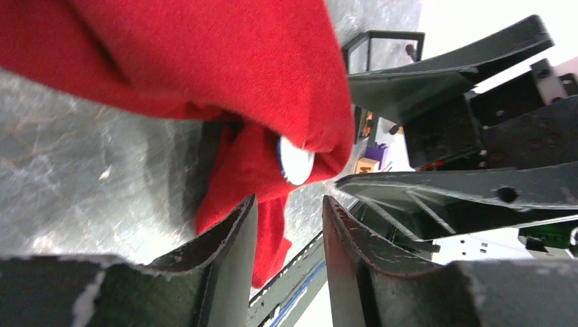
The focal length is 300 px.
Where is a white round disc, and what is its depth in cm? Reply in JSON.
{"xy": [296, 158], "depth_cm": 16.1}
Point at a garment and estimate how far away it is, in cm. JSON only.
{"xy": [179, 59], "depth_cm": 9.2}
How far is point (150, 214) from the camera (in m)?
0.156
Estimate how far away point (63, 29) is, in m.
0.092
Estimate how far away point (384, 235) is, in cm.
52.4
